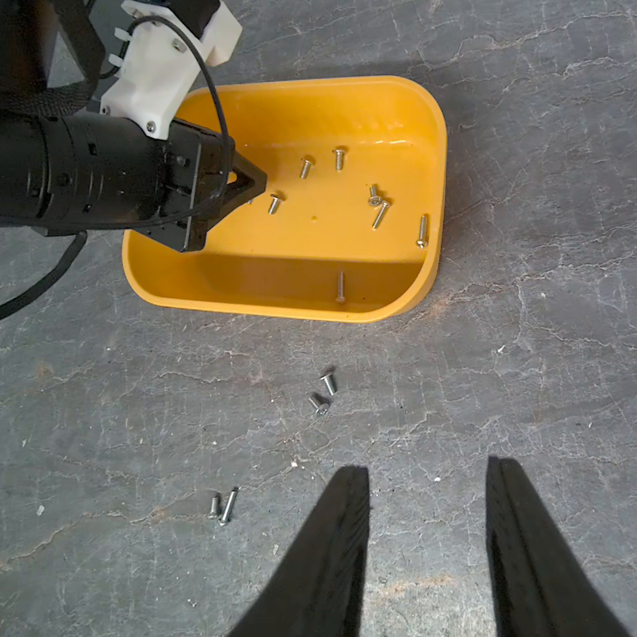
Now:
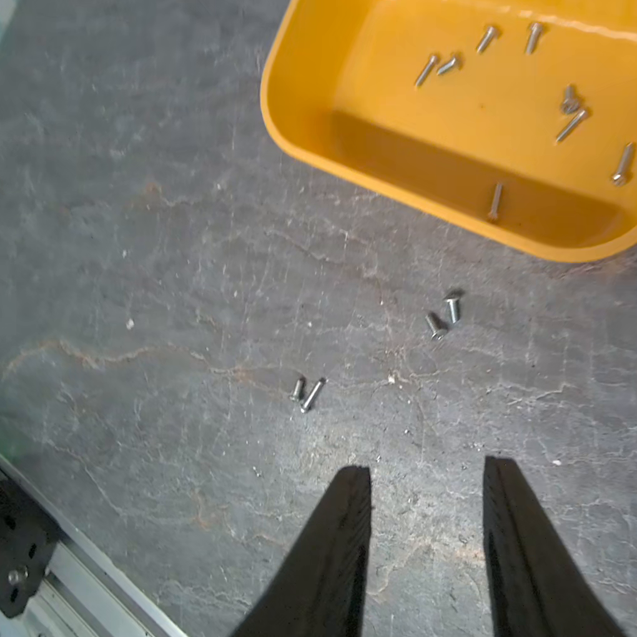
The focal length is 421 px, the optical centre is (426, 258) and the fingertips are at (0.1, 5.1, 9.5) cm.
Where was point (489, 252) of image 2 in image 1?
[347, 328]
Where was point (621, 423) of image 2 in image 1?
[474, 427]
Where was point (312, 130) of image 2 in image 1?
[179, 277]
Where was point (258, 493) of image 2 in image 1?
[196, 623]
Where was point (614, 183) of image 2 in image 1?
[420, 246]
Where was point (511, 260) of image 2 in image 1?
[365, 329]
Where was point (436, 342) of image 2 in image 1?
[323, 417]
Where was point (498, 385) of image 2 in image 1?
[379, 433]
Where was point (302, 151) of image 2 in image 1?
[172, 300]
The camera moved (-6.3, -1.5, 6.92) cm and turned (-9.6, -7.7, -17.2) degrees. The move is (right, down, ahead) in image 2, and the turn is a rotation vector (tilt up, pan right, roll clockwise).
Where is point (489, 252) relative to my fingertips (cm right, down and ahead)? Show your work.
Match in image 1: (347, 328)
Lens distortion: small
With the camera's turn undone = (347, 328) rotated by (9.6, 7.7, 17.2) degrees = (398, 240)
Shift in x = 398 − 489 = -91 px
Pixels from centre = 398 − 426 = -28 px
Depth = (focal length × move right − pixels from centre × move ahead) / shift = (421 × (-6.3) − (-28) × 6.92) / (-91) = (-2652.3 − (-193.76)) / (-91) = -2458.54 / (-91) = 27.0 cm
Right of the camera = (x − centre x) × depth / focal length = (489 − 426) × 27.0 / 421 = 4.0 cm
Down from the camera = (y − centre y) × depth / focal length = (252 − 258) × 27.0 / 421 = -0.4 cm
From the fingertips = (right, down, depth) − fingertips = (4.0, -0.4, 27.0) − (0.1, 5.1, 9.5) = (3.9, -5.5, 17.5) cm
Between the fingers? no
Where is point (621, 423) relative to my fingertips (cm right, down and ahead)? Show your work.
Match in image 1: (474, 427)
Lens distortion: small
With the camera's turn undone = (474, 427) rotated by (9.6, 7.7, 17.2) degrees = (487, 367)
Shift in x = 487 − 621 = -134 px
Pixels from centre = 487 − 426 = 61 px
Depth = (focal length × move right − pixels from centre × move ahead) / shift = (421 × (-6.3) − 61 × 6.92) / (-134) = (-2652.3 − 422.12) / (-134) = -3074.42 / (-134) = 22.9 cm
Right of the camera ≈ 10.6 cm
Down from the camera ≈ 8.4 cm
From the fingertips = (right, down, depth) − fingertips = (10.6, 8.4, 22.9) − (0.1, 5.1, 9.5) = (10.5, 3.3, 13.4) cm
Between the fingers? no
